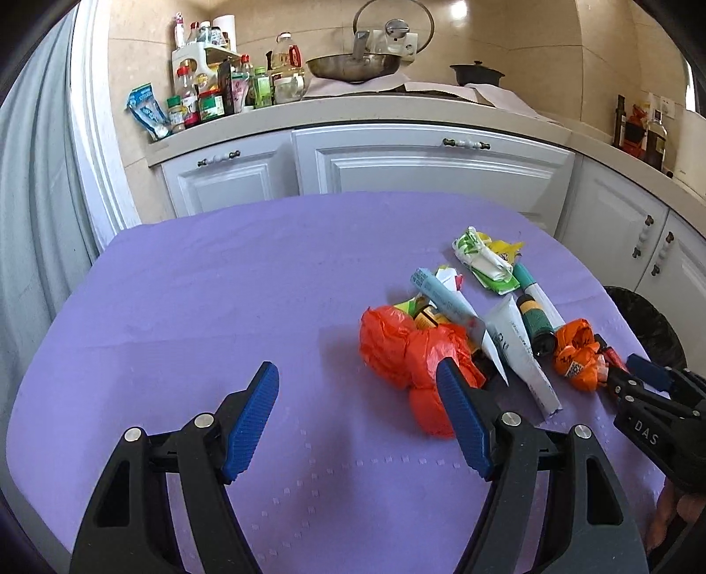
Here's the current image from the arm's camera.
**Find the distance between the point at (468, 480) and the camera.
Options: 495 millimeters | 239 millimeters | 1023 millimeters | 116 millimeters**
116 millimeters

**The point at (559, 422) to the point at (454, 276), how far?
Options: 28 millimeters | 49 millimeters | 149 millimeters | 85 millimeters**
149 millimeters

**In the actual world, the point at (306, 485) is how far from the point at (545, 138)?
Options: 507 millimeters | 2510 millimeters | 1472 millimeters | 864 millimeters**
864 millimeters

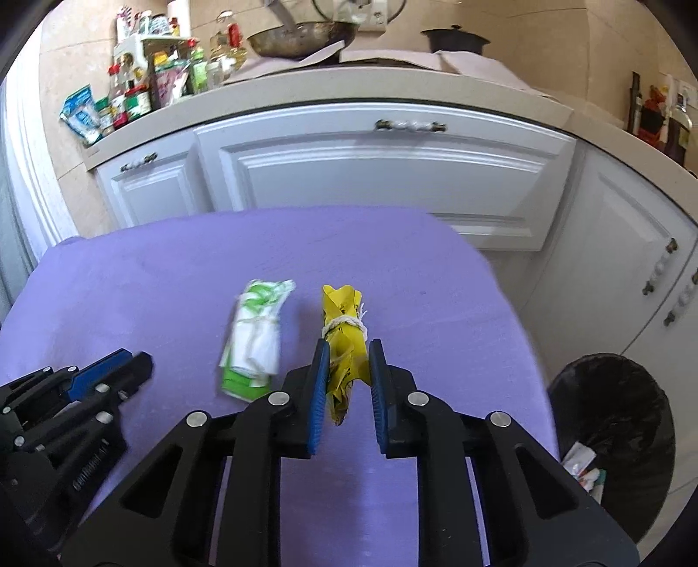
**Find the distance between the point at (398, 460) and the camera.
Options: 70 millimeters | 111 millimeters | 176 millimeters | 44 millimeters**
111 millimeters

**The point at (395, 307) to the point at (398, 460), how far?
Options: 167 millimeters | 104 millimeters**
104 millimeters

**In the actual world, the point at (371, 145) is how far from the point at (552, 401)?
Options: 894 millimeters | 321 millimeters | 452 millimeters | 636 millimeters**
452 millimeters

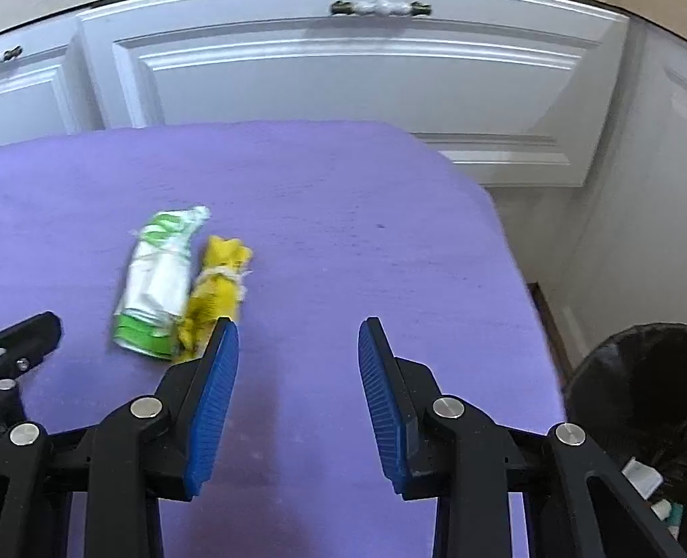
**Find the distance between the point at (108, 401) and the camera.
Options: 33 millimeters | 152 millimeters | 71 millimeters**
152 millimeters

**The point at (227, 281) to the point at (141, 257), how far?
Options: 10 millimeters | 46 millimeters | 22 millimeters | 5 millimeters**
46 millimeters

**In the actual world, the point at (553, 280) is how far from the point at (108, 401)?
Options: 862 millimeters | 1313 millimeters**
862 millimeters

